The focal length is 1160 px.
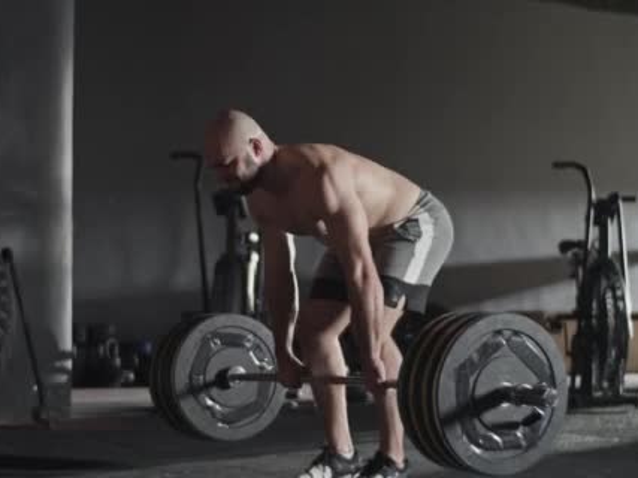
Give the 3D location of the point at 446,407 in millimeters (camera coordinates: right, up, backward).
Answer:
(268, -355, -2466)

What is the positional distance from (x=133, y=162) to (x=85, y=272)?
70 cm

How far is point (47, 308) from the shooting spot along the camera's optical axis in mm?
4678

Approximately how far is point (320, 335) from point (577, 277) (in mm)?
2784

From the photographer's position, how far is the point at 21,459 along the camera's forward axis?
3.45 meters

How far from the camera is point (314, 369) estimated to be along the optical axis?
2.87 m

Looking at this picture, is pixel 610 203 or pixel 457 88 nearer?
pixel 610 203

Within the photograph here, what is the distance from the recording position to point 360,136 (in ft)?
24.1

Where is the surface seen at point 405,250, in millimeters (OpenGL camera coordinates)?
(215, -28, -2896)

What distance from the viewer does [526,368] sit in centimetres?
261

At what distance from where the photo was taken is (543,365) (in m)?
2.62

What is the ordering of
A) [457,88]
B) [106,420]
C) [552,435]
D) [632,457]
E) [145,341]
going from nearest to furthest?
[552,435], [632,457], [106,420], [145,341], [457,88]

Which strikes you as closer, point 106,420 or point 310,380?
point 310,380

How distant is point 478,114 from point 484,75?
27 cm

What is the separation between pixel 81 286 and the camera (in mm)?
6542

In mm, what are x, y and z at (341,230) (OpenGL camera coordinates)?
(50, 18, -2609)

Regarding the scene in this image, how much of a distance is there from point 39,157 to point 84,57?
2120 mm

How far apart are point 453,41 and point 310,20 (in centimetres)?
107

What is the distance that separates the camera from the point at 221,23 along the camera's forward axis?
22.9 feet

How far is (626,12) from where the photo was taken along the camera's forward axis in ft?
27.5

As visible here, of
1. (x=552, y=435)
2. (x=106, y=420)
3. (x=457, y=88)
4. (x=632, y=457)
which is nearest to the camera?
(x=552, y=435)

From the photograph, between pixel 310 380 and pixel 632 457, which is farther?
pixel 632 457

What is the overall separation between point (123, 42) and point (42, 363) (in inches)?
104
